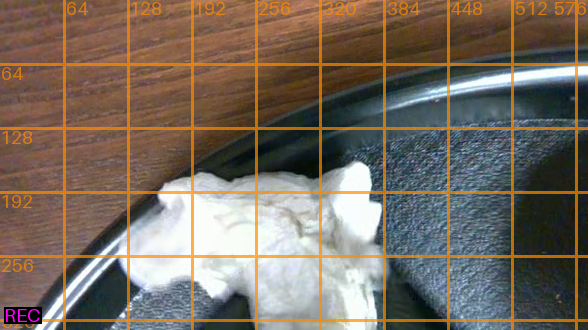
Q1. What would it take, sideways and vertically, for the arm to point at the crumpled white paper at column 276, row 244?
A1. Left 11 mm, then up 19 mm.

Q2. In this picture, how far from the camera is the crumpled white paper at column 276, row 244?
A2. Approx. 79 mm.

